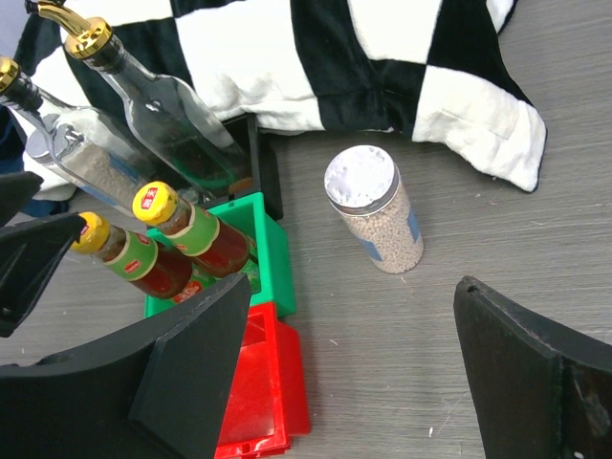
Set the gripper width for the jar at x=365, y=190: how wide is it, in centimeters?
Approximately 5.4 centimeters.
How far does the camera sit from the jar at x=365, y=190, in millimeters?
Maybe 309 millimeters.
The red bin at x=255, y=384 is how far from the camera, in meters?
Around 0.424 meters.
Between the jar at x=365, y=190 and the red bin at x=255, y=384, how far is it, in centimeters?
It comes to 24.6 centimeters.
